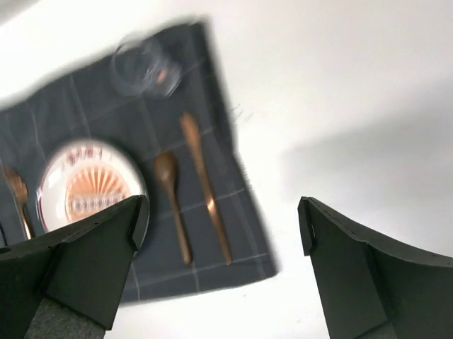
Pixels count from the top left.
How much lateral travel brings the tool tip in line with the plate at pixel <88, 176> in centimetres? Digits only. Use signs: + is right.
=> -21.6
Please estimate how far the thin copper utensil at pixel <189, 126> lies ahead of the gripper tips along its pointing axis. Report lengths in centimetres. Digits only.
=> 20.2
Camera view: the spoon at pixel <165, 165> left or right of the gripper?
=> left
If I wanted my jaws lined up with the thin copper utensil at pixel <189, 126>, how far would I slide sideways in centimetres? Digits only. Use signs: + is right.
=> -5.4
Tell me how far into the scene the spoon at pixel <165, 165> sits, measured from the camera. Report lengths in centimetres. Digits only.
=> 38.1
